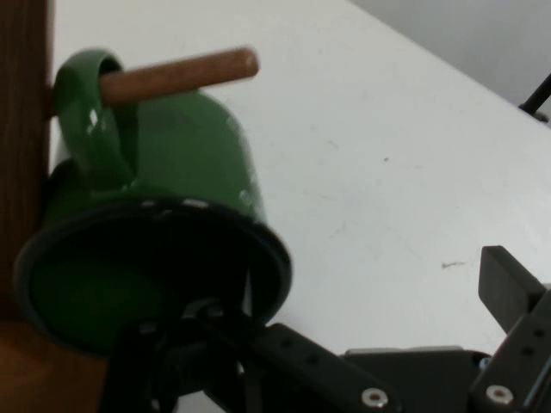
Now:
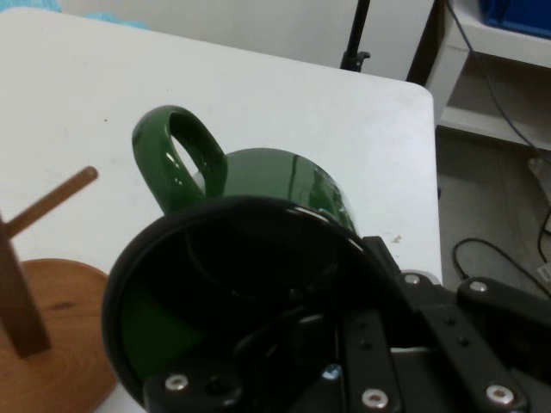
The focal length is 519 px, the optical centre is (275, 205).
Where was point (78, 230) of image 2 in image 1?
hidden
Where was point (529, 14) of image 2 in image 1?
out of view
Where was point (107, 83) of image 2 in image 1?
[252, 16]
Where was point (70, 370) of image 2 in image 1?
[51, 384]
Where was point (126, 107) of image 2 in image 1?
[264, 52]
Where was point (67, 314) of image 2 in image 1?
hidden
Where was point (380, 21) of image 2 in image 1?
out of view
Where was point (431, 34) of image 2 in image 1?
out of view
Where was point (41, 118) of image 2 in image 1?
[160, 21]
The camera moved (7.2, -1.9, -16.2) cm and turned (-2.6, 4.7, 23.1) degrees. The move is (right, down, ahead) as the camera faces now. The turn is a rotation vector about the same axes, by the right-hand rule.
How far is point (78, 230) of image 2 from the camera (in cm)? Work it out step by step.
Same point in image 1: hidden, so can't triangulate
Depth by eye ≈ 48.6 cm
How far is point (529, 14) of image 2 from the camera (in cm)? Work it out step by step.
Same point in image 1: out of view, so can't triangulate
Depth by eye ≈ 104.4 cm
